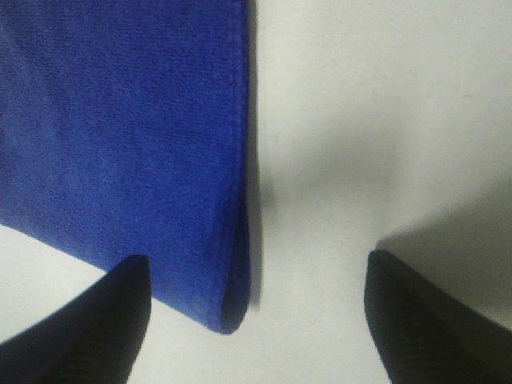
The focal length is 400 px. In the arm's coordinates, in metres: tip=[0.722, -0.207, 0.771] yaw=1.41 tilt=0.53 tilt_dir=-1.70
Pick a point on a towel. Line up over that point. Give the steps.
Towel: pixel (123, 94)
Spot straight below the gripper: (285, 250)
Gap right in the picture: about -0.066 m
Gap up in the picture: about 0.047 m
Picture right, in the arm's axes = (cos(yaw), sin(yaw)) = (cos(1.41), sin(1.41)) = (0.160, 0.987)
Picture up, in the arm's axes = (-sin(yaw), cos(yaw)) = (-0.987, 0.160)
Move = gap right * picture right + gap up * picture up = -0.066 * (0.160, 0.987) + 0.047 * (-0.987, 0.160) = (-0.057, -0.058) m
Goal = tip + move = (0.722, -0.207) + (-0.057, -0.058) = (0.665, -0.265) m
Length of the move = sqrt((-0.057)^2 + (-0.058)^2) = 0.081 m
Lined up to begin with (within 0.02 m)? 0.081 >= 0.02, so no
